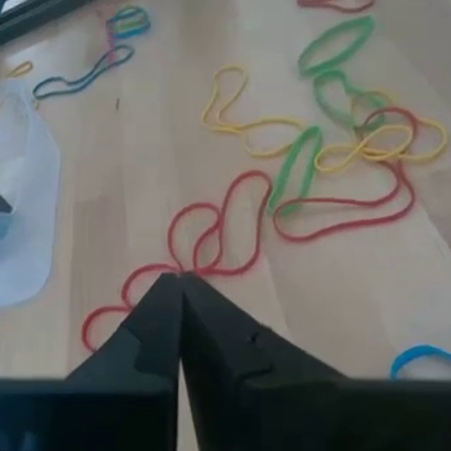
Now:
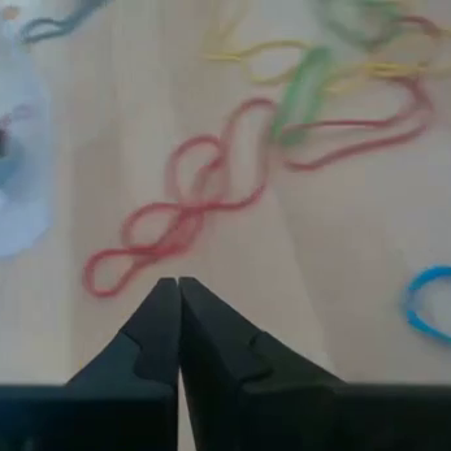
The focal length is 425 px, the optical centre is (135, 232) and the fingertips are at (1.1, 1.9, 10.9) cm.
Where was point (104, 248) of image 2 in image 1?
[103, 305]
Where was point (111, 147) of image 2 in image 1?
[113, 207]
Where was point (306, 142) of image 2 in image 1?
[299, 215]
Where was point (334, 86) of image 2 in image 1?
[326, 165]
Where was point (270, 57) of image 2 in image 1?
[268, 133]
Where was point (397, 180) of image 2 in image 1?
[382, 258]
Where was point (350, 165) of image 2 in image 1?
[340, 241]
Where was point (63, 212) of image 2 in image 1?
[63, 267]
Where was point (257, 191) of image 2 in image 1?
[253, 259]
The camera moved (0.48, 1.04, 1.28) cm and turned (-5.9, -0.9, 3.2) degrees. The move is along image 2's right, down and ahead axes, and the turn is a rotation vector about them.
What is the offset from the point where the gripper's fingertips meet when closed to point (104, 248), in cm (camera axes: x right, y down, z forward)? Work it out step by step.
Same point in image 1: (103, 305)
Lens distortion: small
With the camera's turn undone = (103, 305) rotated by (5.9, 0.9, -3.2) degrees = (113, 262)
Shift in y = 262 - 248 = 14 px
Pixels from centre = 262 - 232 = 30 px
Depth = (focal length * move down - pixels from centre * move ahead) / shift = (425 * 1.04 - 30 * 1.28) / 14 = (442 - 38.4) / 14 = 403.6 / 14 = 28.8 cm
Right of the camera = (x - centre x) * depth / focal length = (104 - 135) * 28.8 / 425 = -2.1 cm
Down from the camera = (y - centre y) * depth / focal length = (248 - 232) * 28.8 / 425 = 1.1 cm
From the fingertips = (right, down, depth) - fingertips = (-2.1, 1.1, 28.8) - (1.1, 1.9, 10.9) = (-3.2, -0.8, 17.9) cm
Between the fingers? no
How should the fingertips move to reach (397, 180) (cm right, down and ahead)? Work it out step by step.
Same point in image 1: (382, 258)
Lens distortion: small, but there's too little parallax to triangulate reliably
Depth by eye ~ 22.2 cm
Right of the camera = (x - centre x) * depth / focal length = (397 - 135) * 22.2 / 425 = 13.7 cm
Down from the camera = (y - centre y) * depth / focal length = (180 - 232) * 22.2 / 425 = -2.7 cm
From the fingertips = (right, down, depth) - fingertips = (13.7, -2.7, 22.2) - (1.1, 1.9, 10.9) = (12.6, -4.6, 11.3) cm
Between the fingers? no
